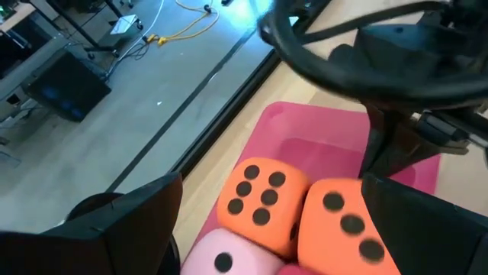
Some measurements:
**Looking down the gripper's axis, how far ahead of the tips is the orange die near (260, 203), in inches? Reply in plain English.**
The approach-axis offset between the TCP and the orange die near (260, 203) is 4.6 in.

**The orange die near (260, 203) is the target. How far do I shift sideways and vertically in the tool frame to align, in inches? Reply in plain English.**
The sideways and vertical offset from the gripper's axis to the orange die near (260, 203) is 0.1 in right and 3.6 in down.

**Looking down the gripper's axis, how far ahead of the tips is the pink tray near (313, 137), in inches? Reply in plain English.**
The approach-axis offset between the TCP and the pink tray near (313, 137) is 9.7 in.

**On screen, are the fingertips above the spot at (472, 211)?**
Yes.

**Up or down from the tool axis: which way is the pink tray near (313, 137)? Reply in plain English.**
To aim directly at the pink tray near (313, 137), the end effector must shift, in its own frame, down.

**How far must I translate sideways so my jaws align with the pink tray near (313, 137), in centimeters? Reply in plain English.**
Seen from the wrist camera, the pink tray near (313, 137) is offset from the fingertips by 8.7 cm right.

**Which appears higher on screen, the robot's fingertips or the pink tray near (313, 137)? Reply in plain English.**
The pink tray near (313, 137) is higher in the shot.

